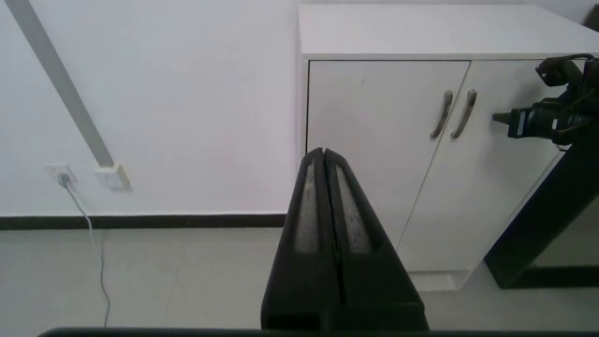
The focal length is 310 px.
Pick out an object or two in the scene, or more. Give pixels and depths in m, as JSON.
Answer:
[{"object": "cabinet", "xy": [440, 27], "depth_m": 0.499}]

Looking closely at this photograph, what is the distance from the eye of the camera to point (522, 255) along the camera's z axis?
830 mm

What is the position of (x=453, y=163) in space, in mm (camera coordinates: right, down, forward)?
(289, -17, 566)

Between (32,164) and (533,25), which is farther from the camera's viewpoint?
(32,164)

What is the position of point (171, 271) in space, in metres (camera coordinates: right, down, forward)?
(-0.399, 0.312, 0.969)

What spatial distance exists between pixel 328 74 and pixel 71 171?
0.859m

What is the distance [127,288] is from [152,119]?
1.751 feet

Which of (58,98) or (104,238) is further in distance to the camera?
(104,238)

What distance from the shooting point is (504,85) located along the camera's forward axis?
460 mm

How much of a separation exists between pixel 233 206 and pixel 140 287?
1.211ft

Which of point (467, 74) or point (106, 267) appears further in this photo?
point (106, 267)

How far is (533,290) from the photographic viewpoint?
95.9cm

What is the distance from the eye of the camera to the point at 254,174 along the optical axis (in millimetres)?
926

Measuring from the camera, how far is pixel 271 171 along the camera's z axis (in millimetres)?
923

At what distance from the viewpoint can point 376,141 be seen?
1.706 feet

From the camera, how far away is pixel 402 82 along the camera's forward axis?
447 mm

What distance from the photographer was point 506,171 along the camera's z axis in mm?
583

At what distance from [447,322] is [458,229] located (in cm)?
34.8
